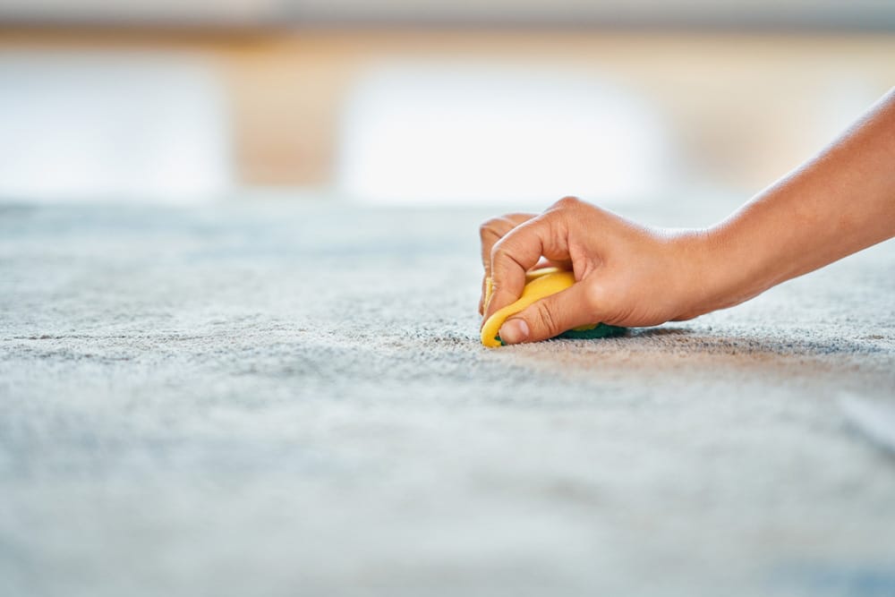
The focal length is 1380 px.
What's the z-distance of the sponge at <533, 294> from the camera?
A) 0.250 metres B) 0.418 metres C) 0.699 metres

C) 0.699 metres

